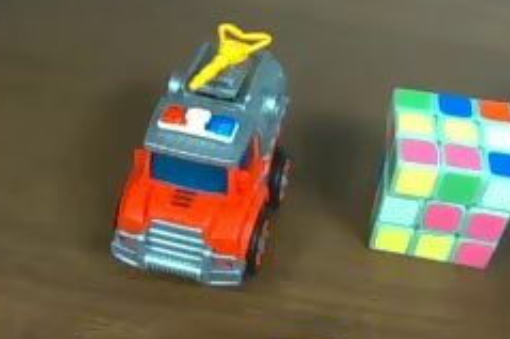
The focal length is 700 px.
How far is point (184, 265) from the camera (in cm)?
28.7
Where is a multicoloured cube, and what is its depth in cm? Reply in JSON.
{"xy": [453, 178], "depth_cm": 29.1}
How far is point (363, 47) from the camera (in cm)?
45.6
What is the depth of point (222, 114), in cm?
27.3
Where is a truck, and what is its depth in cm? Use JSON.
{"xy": [205, 188], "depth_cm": 27.5}
